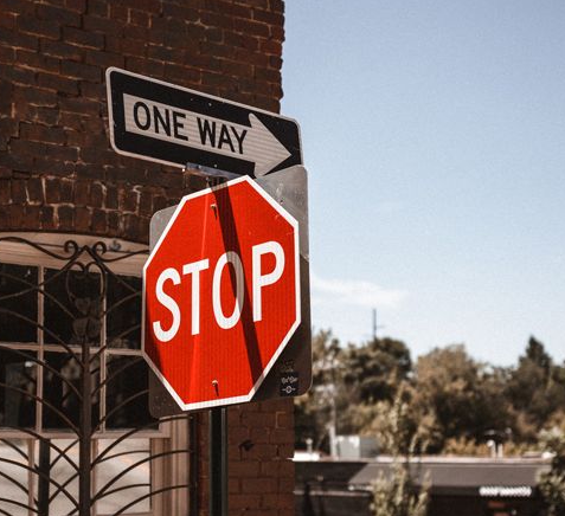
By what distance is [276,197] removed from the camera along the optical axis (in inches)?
99.2

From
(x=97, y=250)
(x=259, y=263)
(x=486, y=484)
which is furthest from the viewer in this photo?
(x=486, y=484)

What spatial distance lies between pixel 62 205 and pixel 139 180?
0.48 meters

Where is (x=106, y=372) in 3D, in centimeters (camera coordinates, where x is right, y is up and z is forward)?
(-90, -58, 494)

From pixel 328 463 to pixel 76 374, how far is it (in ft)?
98.5

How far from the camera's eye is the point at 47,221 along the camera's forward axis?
4.66 metres

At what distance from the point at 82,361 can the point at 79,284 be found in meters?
0.45

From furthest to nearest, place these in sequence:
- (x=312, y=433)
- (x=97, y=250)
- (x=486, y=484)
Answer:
(x=312, y=433), (x=486, y=484), (x=97, y=250)

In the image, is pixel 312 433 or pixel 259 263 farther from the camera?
pixel 312 433

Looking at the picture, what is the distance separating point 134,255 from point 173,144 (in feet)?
7.59

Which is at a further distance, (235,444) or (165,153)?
(235,444)

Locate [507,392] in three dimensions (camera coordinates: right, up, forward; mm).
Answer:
(18255, -10915, 79138)

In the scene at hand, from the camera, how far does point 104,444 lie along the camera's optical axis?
5.02 metres

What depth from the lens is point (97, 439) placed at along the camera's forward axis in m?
4.83

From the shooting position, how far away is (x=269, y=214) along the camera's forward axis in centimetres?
248

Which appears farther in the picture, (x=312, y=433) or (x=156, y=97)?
(x=312, y=433)

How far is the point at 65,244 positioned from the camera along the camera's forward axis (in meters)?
4.84

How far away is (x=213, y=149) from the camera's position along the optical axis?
2.87m

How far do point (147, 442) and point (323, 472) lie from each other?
30908 millimetres

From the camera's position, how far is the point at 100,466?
5.14 meters

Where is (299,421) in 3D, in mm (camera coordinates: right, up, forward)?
(1019, -10114, 59815)

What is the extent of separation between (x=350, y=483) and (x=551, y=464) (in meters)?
7.26

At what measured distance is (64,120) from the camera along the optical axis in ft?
15.9
